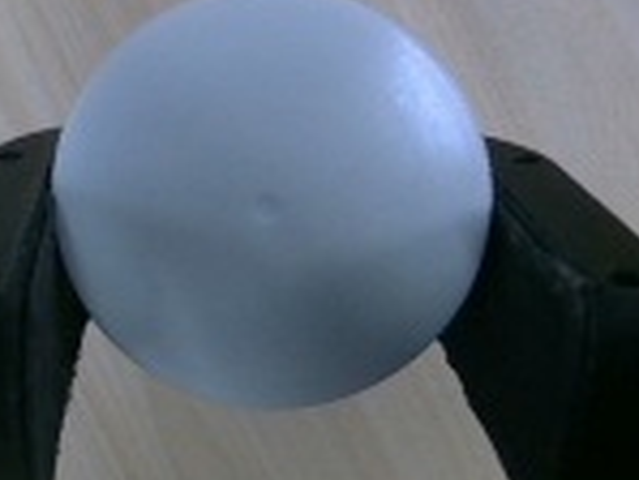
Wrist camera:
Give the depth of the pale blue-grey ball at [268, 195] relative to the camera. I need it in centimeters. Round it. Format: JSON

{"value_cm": 8}

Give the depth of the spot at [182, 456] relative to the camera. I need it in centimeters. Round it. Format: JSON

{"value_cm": 22}

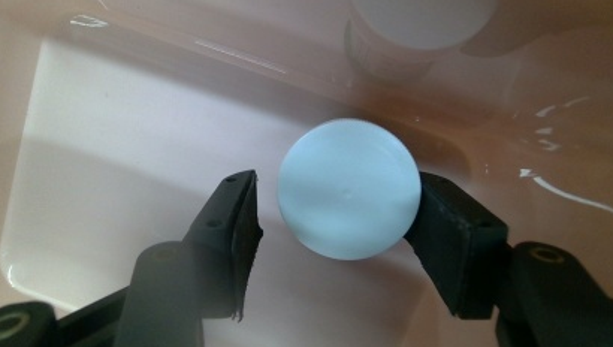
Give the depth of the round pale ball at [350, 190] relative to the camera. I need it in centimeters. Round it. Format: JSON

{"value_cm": 8}

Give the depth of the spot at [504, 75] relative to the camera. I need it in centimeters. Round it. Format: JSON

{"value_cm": 14}

